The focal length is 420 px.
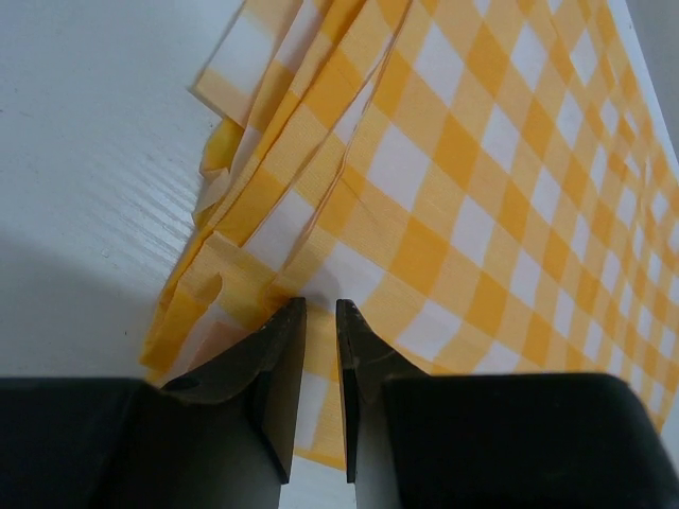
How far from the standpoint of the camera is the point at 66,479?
1.14 inches

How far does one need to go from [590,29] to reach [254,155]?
0.232 m

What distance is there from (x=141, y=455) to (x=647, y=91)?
0.425 m

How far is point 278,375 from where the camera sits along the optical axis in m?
0.090

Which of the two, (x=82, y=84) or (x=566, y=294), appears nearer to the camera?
(x=82, y=84)

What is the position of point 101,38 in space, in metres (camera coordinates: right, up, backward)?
(-0.065, 0.060, -0.111)

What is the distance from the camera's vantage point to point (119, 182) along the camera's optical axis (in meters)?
0.117

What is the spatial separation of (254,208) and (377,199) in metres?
0.048

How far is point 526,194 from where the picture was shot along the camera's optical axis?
216mm

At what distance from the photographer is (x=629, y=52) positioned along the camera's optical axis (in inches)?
11.66

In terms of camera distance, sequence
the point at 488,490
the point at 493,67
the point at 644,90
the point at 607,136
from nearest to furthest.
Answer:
the point at 488,490
the point at 493,67
the point at 607,136
the point at 644,90

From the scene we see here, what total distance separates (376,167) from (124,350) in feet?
0.338

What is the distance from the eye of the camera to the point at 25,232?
105 millimetres

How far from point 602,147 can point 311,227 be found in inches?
9.04

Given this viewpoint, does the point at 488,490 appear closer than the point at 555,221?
Yes

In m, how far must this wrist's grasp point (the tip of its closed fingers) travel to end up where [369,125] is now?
0.067

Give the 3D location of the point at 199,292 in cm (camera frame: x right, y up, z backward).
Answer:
(-4.2, -0.9, -12.3)

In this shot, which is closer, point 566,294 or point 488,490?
point 488,490

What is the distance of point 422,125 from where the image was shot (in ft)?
0.544

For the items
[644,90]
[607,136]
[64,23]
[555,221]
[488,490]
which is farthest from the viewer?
[644,90]

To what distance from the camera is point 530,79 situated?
0.210 metres

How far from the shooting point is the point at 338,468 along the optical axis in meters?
0.159

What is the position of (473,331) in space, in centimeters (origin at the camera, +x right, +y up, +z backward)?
(6.1, -3.3, -19.2)

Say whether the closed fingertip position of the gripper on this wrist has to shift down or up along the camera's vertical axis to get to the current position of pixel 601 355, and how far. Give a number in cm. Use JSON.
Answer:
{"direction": "down", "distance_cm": 5.2}

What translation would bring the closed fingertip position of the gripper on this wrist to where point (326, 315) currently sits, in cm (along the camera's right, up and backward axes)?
(0.0, -0.3, 0.3)

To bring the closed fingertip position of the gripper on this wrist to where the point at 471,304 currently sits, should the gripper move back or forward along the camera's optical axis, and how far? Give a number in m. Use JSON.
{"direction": "forward", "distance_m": 0.040}
